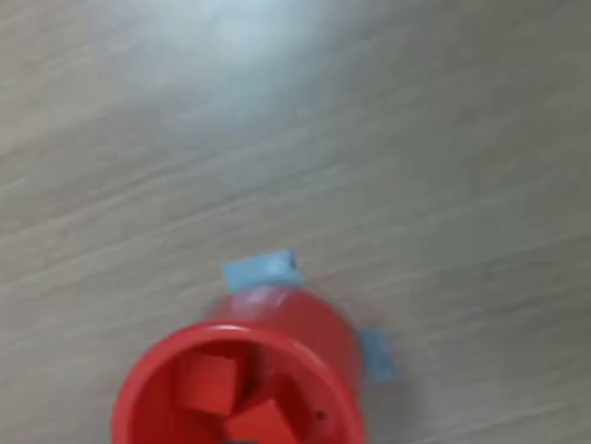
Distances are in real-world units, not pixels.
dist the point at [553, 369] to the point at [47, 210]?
~23.5 cm

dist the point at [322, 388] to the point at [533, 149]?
~13.9 cm

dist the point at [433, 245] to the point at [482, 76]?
~7.4 cm

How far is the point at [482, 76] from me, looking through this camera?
Around 30.7 cm.

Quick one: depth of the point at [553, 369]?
Maybe 33.4 cm.

